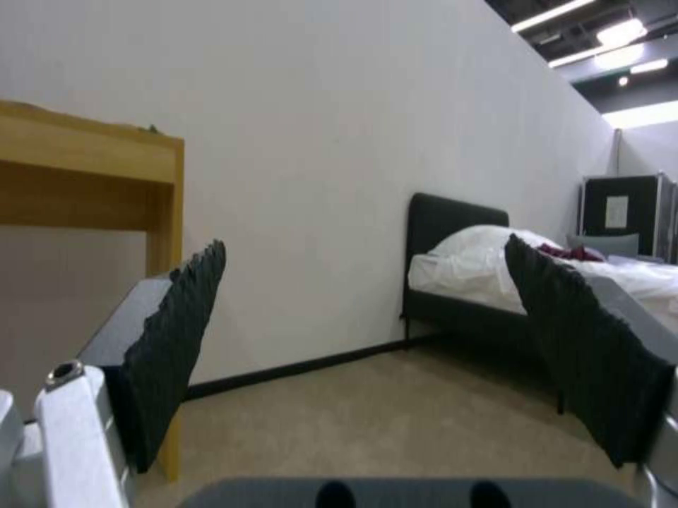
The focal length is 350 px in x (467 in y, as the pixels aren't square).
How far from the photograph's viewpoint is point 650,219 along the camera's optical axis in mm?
3894

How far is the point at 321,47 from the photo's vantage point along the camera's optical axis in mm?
1886

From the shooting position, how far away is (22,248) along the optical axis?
119.2 cm

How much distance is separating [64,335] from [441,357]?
204.4 cm

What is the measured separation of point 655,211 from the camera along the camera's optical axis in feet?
12.72

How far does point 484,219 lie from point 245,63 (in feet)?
7.13

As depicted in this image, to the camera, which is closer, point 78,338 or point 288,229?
point 78,338

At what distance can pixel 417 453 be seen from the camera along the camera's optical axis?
128.8 centimetres

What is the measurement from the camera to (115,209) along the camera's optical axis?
4.144 ft

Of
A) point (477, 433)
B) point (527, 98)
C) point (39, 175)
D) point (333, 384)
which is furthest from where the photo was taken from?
point (527, 98)

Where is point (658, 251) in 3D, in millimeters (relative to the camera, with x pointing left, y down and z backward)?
(-3638, -36, -3896)

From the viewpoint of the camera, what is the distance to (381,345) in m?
2.29

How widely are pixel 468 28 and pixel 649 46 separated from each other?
18.897ft

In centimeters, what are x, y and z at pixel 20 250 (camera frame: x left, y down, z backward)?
(110.3, -1.3, -119.0)

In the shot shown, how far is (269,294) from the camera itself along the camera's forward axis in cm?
176.4

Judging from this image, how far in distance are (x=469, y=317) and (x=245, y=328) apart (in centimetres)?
130.0

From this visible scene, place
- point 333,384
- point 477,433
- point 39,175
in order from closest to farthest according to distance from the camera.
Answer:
1. point 39,175
2. point 477,433
3. point 333,384

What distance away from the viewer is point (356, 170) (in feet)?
6.88

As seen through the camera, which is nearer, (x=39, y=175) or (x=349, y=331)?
(x=39, y=175)

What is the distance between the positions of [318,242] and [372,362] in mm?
677

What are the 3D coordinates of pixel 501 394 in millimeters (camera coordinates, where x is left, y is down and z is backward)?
(-861, 555, -1822)

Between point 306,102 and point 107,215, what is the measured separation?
1029 mm

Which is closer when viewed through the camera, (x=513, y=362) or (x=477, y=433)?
(x=477, y=433)
